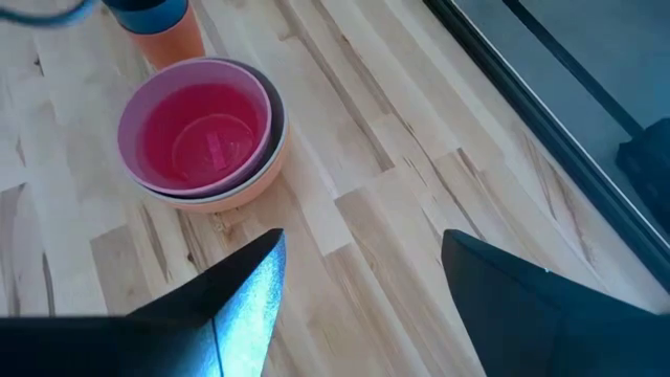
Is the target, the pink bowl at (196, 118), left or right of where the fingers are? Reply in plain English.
Relative to my fingers, the pink bowl at (196, 118) is on my left.
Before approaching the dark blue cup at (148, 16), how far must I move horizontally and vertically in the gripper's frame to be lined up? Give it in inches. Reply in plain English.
In the tool frame, pointing the fingers straight at the dark blue cup at (148, 16) calls for a shift of 7.6 inches left and 3.9 inches up.
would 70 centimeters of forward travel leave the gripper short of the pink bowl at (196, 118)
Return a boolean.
False
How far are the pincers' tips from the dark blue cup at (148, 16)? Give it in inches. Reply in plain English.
The gap from the gripper tips to the dark blue cup at (148, 16) is around 13.7 inches.
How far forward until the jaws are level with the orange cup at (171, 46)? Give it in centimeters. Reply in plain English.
To be level with the orange cup at (171, 46), the gripper must still advance 29.6 centimeters.
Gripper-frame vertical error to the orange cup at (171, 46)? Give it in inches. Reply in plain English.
The TCP, moving up or down in the tool frame to center on the orange cup at (171, 46), needs to go 2.8 inches up.
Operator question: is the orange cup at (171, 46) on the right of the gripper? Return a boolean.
False
